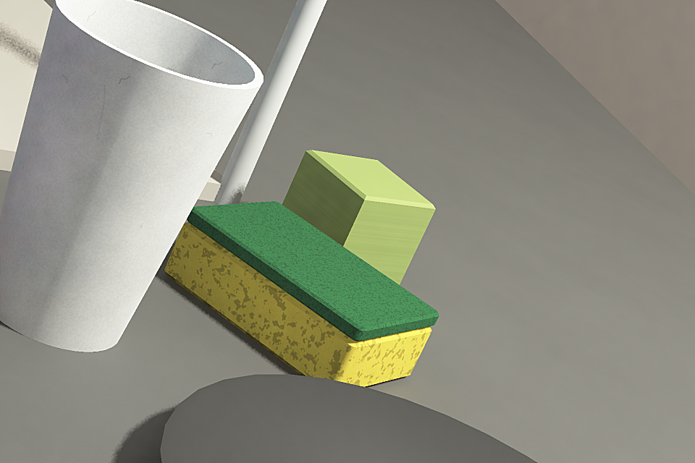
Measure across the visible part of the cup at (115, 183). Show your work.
Actual size ≈ 6.0 cm
Opposite edges: (21, 131), (184, 221)
Size in pixels = √((184 − 21)² + (221 − 131)²) = 186 px
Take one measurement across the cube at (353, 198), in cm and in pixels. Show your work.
Actual size ≈ 6.3 cm
Opposite edges: (300, 162), (419, 243)
Size in pixels = √((419 − 300)² + (243 − 162)²) = 144 px
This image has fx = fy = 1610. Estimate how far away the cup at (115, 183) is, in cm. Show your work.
Distance from the camera = focal length × actual size / size in pixels = 1610 × 6.0 / 186 = 51.9 cm
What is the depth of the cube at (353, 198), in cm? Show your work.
Distance from the camera = focal length × actual size / size in pixels = 1610 × 6.3 / 144 = 70.4 cm
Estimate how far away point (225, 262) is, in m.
0.609
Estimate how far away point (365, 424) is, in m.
0.552
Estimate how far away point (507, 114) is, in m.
1.133
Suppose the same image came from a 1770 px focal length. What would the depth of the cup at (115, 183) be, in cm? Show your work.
Distance from the camera = focal length × actual size / size in pixels = 1770 × 6.0 / 186 = 57.1 cm
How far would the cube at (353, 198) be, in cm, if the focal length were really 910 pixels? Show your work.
Distance from the camera = focal length × actual size / size in pixels = 910 × 6.3 / 144 = 39.8 cm
